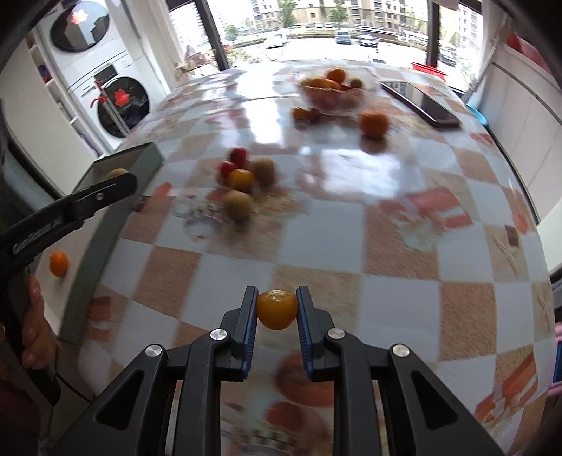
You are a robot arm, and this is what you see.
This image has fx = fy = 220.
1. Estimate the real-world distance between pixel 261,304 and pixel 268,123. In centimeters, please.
25.3 centimeters.
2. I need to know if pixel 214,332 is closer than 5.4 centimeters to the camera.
No.
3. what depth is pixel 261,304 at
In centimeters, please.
10.6 centimeters.
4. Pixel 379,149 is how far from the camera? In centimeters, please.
20.9 centimeters.
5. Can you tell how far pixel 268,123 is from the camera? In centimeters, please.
27.0 centimeters.
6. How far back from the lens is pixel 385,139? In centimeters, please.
21.6 centimeters.
